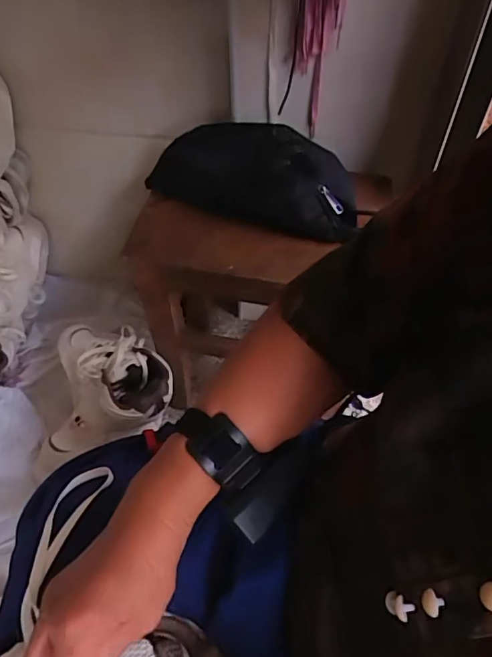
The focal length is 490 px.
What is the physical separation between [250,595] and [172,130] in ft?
2.469

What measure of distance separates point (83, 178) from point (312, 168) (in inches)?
20.48

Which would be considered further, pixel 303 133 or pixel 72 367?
pixel 72 367

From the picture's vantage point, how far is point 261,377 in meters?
0.361

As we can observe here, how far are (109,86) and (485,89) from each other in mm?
528

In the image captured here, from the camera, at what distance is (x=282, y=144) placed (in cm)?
65.6

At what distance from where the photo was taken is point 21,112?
83.0 centimetres

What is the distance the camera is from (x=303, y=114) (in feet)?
2.173

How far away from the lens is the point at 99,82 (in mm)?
741

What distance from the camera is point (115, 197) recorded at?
3.216ft

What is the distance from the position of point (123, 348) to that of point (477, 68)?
0.576m

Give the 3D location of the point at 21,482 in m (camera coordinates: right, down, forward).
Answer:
(-0.383, 0.261, 0.840)

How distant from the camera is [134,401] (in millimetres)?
726

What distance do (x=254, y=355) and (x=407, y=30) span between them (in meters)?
0.457

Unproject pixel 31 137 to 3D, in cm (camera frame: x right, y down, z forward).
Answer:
(-37.4, -33.3, 86.0)

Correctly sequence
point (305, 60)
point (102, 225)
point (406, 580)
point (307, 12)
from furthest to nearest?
point (102, 225), point (305, 60), point (307, 12), point (406, 580)

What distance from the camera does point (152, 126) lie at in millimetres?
840

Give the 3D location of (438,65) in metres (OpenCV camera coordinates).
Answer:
(0.231, -0.317, 0.594)

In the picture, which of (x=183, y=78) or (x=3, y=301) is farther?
(x=3, y=301)

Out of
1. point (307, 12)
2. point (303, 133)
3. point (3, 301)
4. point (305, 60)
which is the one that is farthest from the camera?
point (3, 301)

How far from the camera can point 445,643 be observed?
21.1 cm

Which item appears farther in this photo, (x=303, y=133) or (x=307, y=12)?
(x=303, y=133)

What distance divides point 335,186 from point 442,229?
0.360 metres
